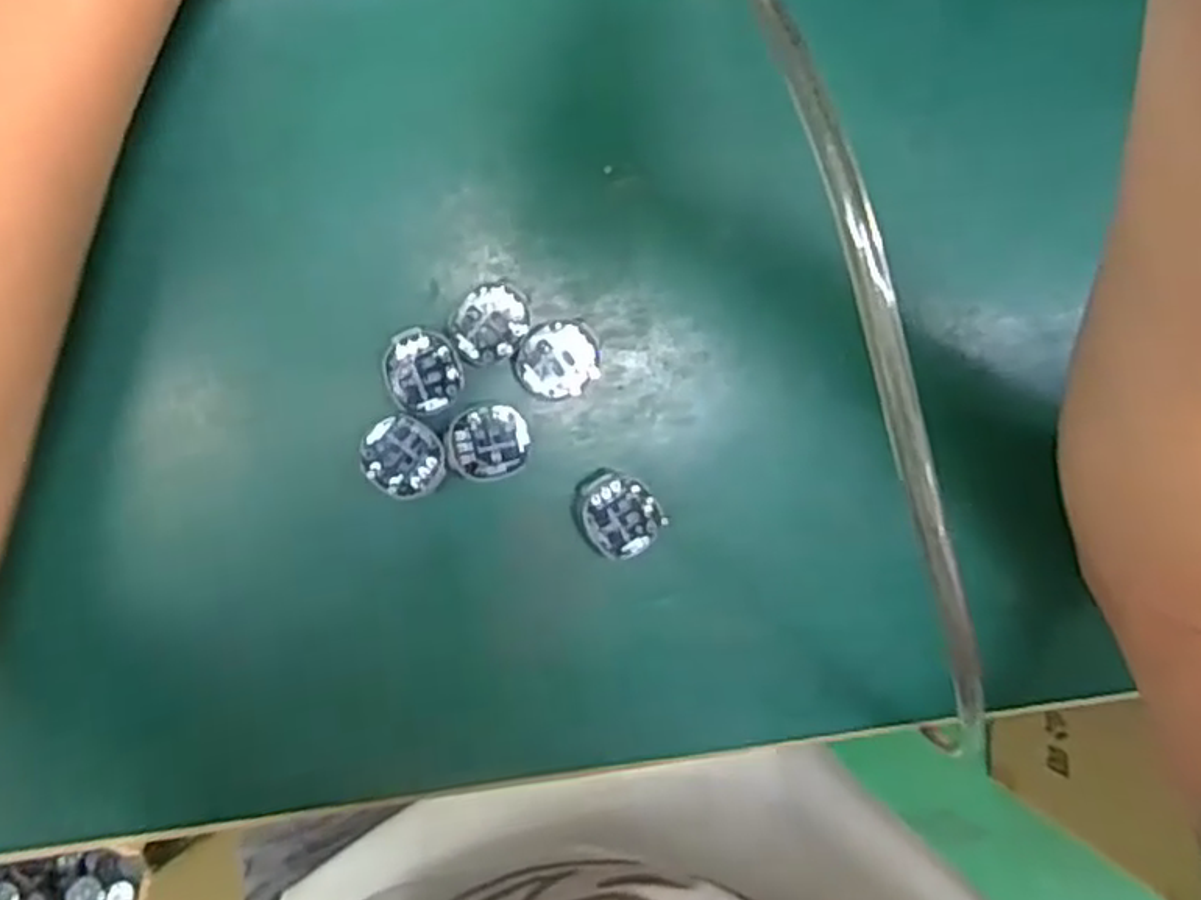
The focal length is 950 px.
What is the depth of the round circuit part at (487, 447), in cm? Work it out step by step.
Edge pixels: (444, 441), (530, 441)
Actual span ≈ 2.9 cm
Span in the image = 530 - 444 = 86 px
Distance from the camera = focal length * actual span / span in the image = 950 * 2.9 / 86 = 32.0 cm
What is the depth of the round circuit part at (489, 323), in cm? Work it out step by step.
Edge pixels: (489, 282), (489, 366)
Actual span ≈ 2.7 cm
Span in the image = 366 - 282 = 84 px
Distance from the camera = focal length * actual span / span in the image = 950 * 2.7 / 84 = 30.5 cm
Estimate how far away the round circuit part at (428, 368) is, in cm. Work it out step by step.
Edge pixels: (422, 328), (423, 420)
Actual span ≈ 3.0 cm
Span in the image = sqrt((423 - 422)^2 + (420 - 328)^2) = 92 px
Distance from the camera = focal length * actual span / span in the image = 950 * 3.0 / 92 = 31.0 cm
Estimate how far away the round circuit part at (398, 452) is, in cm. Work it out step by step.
Edge pixels: (359, 457), (445, 457)
Actual span ≈ 2.8 cm
Span in the image = 445 - 359 = 86 px
Distance from the camera = focal length * actual span / span in the image = 950 * 2.8 / 86 = 30.9 cm
